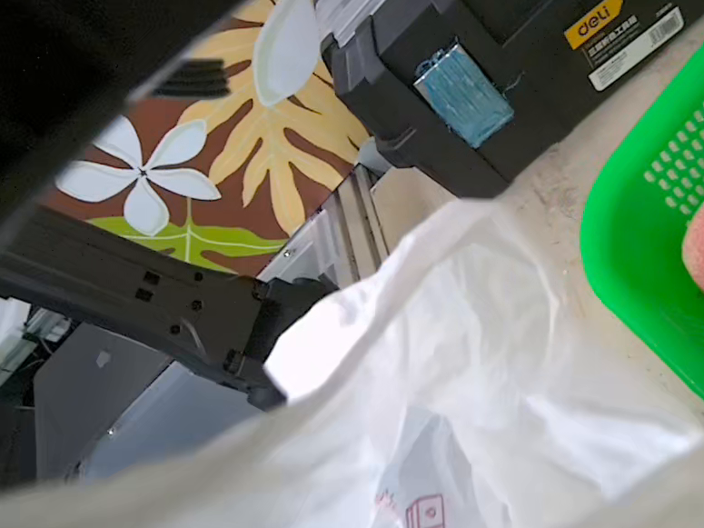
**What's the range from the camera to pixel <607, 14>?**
Roughly 43.4 cm.

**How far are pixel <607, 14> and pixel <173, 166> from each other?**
Roughly 47.9 cm.

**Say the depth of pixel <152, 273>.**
Roughly 43.4 cm.

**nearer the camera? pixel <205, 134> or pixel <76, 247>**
Pixel <76, 247>.

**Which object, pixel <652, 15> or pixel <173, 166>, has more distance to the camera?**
Pixel <173, 166>.

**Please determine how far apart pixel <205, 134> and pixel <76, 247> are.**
Roughly 31.5 cm.

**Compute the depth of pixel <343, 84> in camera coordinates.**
Roughly 47.3 cm.

